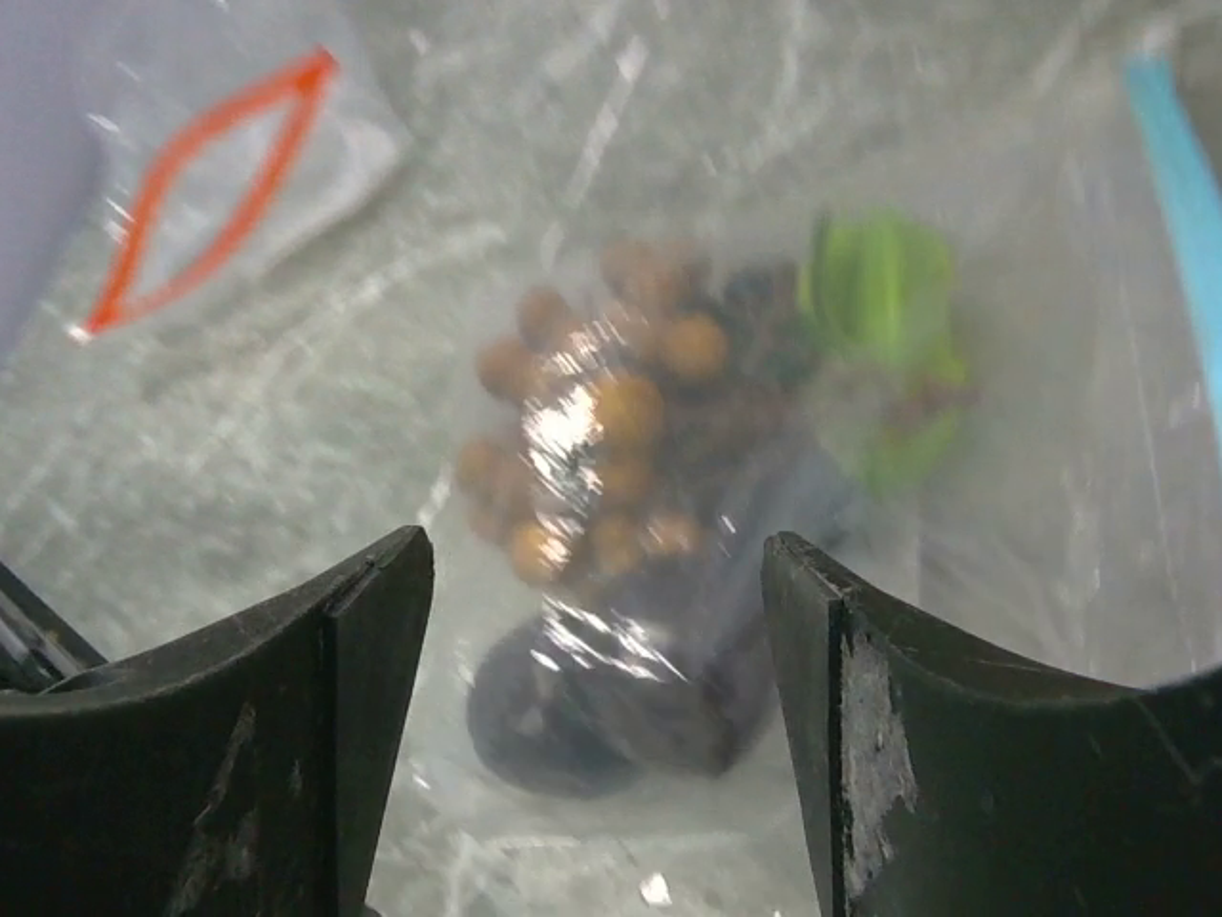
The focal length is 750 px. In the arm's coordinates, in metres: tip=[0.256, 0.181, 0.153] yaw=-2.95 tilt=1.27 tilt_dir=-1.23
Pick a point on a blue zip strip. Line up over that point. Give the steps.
Blue zip strip: pixel (1186, 182)
Where the gripper would land: (798, 624)
Error right in the image ≈ 0.133 m
Error up in the image ≈ 0.108 m
Image right, in the arm's axes = (cos(yaw), sin(yaw)) = (cos(-2.95), sin(-2.95)) = (-0.982, -0.190)
Image up, in the arm's axes = (-sin(yaw), cos(yaw)) = (0.190, -0.982)
Move = error right * image right + error up * image up = 0.133 * (-0.982, -0.190) + 0.108 * (0.190, -0.982) = (-0.110, -0.131) m
Target = tip + move = (0.256, 0.181) + (-0.110, -0.131) = (0.146, 0.050) m
Distance to move = sqrt((-0.110)^2 + (-0.131)^2) = 0.171 m
Lined up to begin with (within 0.02 m)? 0.171 >= 0.02, so no
